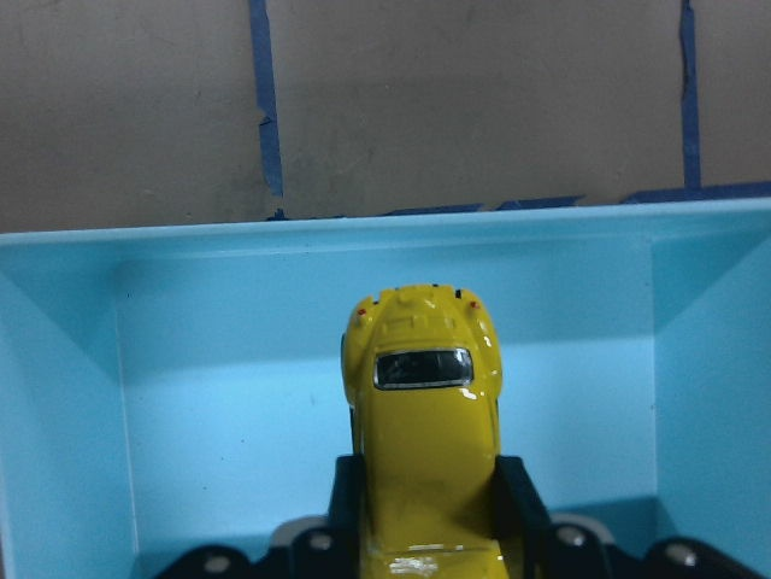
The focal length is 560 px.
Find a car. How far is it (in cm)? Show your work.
Pixel: (422, 350)
Edge pixels: (352, 434), (497, 430)
Span in pixels = √((497 − 352)² + (434 − 430)²) = 145 px
Physical span ≈ 4.1 cm
Distance from the camera = focal length × physical span / span in pixels = 560 × 4.1 / 145 = 15.8 cm
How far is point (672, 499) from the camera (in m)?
0.317
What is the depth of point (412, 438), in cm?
14.7
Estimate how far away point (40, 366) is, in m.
0.233
